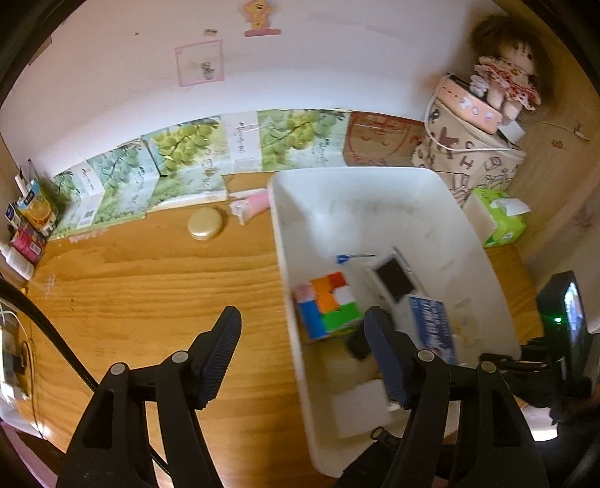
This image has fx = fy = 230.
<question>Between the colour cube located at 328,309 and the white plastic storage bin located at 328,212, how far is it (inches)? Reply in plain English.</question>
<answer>The real-world distance between the white plastic storage bin located at 328,212 and the colour cube located at 328,309 is approximately 6.8 inches.</answer>
